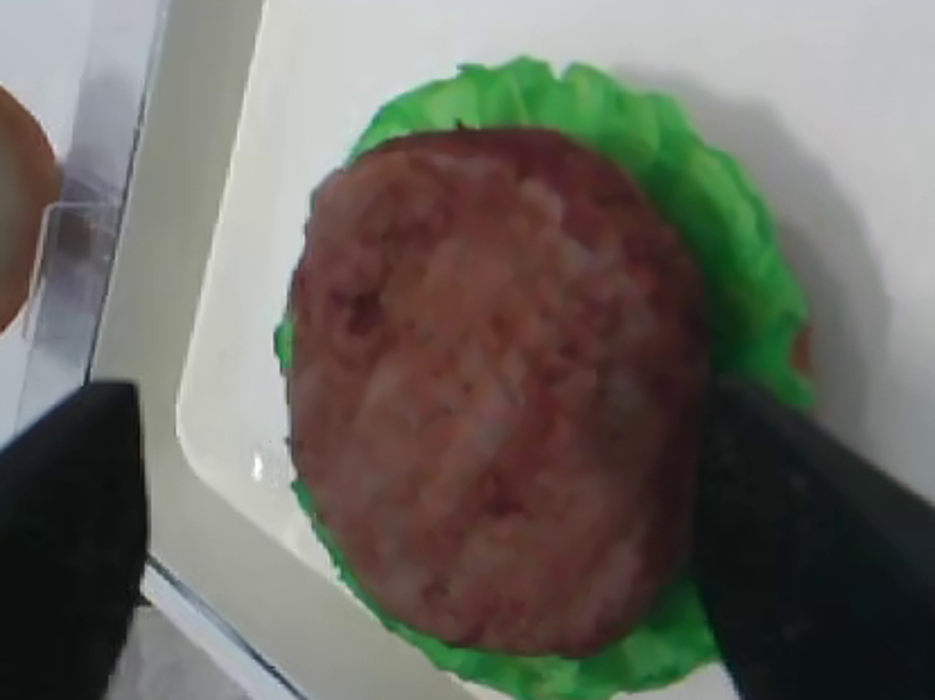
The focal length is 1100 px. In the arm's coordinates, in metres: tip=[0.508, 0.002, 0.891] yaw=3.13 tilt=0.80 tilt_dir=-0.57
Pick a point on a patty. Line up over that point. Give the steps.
Patty: pixel (493, 382)
Spot straight below the gripper: (634, 404)
Error right in the image ≈ -0.019 m
Error up in the image ≈ 0.003 m
Image right, in the arm's axes = (cos(yaw), sin(yaw)) = (cos(3.13), sin(3.13)) = (-1.000, 0.012)
Image up, in the arm's axes = (-sin(yaw), cos(yaw)) = (-0.012, -1.000)
Move = error right × image right + error up × image up = -0.019 × (-1.000, 0.012) + 0.003 × (-0.012, -1.000) = (0.019, -0.003) m
New position = tip + move = (0.508, 0.002) + (0.019, -0.003) = (0.527, -0.001) m
Length of the move = √(0.019² + (-0.003)²) = 0.019 m
Lined up already (within 0.02 m)? 0.019 < 0.02, so yes
